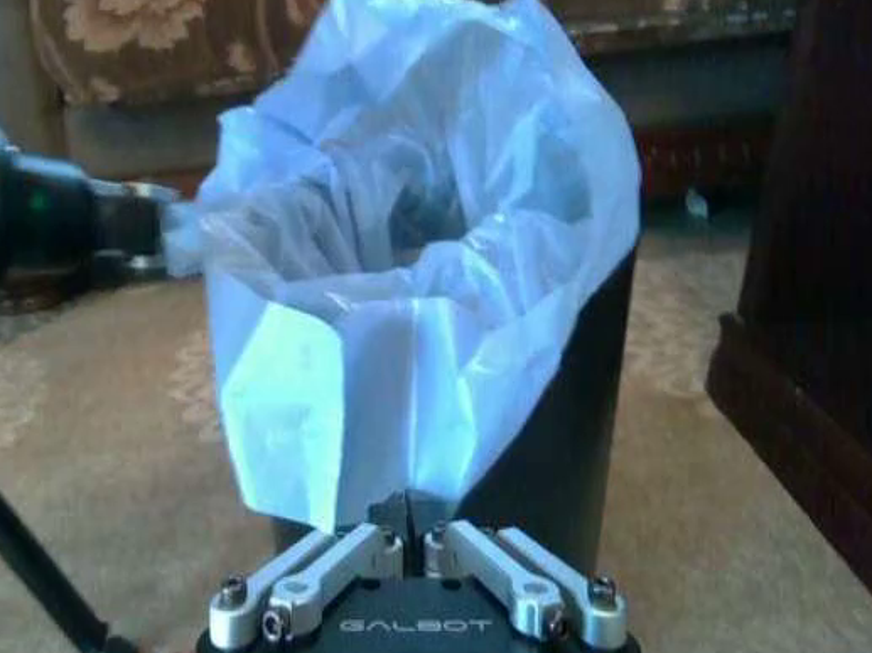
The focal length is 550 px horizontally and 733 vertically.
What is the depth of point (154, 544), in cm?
53.1
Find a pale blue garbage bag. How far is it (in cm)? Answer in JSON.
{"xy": [419, 208], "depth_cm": 38.3}
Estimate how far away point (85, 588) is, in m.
0.498
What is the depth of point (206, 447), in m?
0.632
